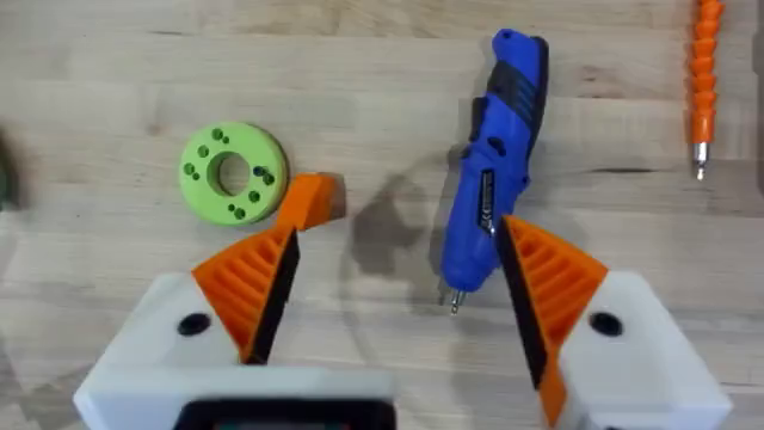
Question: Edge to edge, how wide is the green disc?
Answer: ~3.6 in

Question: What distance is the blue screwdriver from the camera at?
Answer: ~12.9 in

